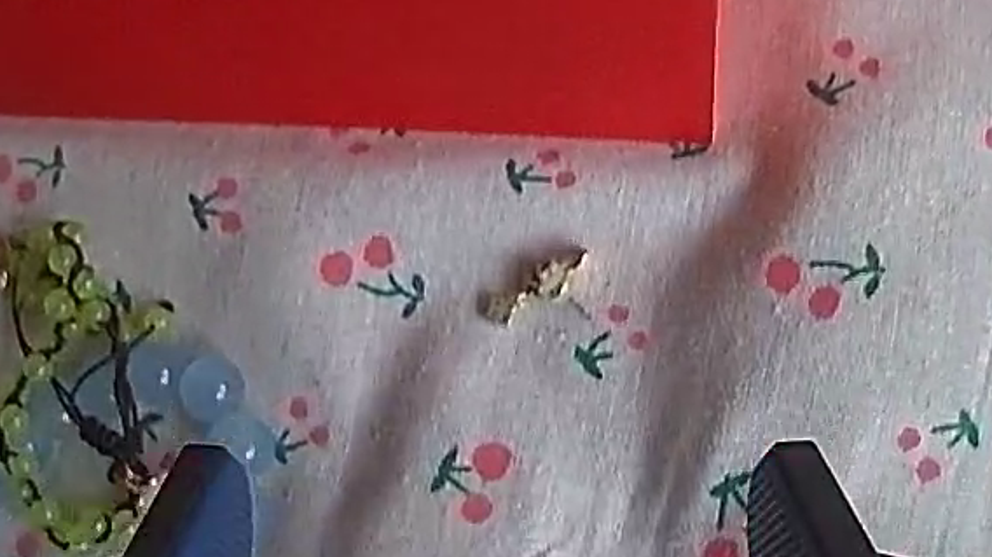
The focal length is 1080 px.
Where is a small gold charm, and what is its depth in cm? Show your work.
Pixel: (552, 278)
Endpoints: (483, 313), (586, 262)
Apparent size = √((586 − 483)² + (313 − 262)²) = 115 px
Real size ≈ 2.0 cm
Depth = focal length × real size ÷ apparent size = 1080 × 2.0 ÷ 115 = 18.8 cm
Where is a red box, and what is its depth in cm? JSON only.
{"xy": [591, 49], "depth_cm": 16.0}
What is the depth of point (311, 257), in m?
0.191
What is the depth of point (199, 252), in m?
0.195
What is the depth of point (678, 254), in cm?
18.1
